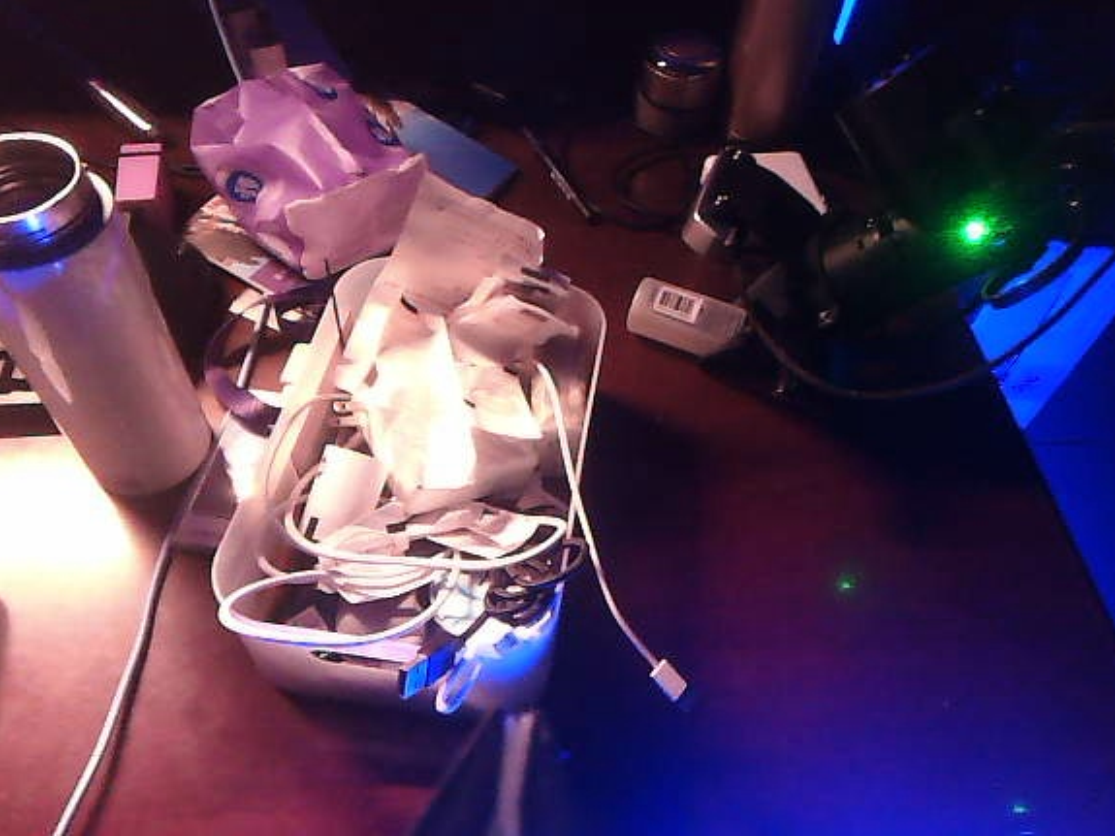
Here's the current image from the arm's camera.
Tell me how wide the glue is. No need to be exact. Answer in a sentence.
The breadth of the glue is about 38 millimeters.
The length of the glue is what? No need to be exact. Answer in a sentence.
From one end to the other, the glue is roughly 75 millimeters.
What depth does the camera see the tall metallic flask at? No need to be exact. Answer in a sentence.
The depth at the tall metallic flask is 645 millimeters.
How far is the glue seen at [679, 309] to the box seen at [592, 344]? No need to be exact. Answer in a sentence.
The distance separating the glue and the box is roughly 96 millimeters.
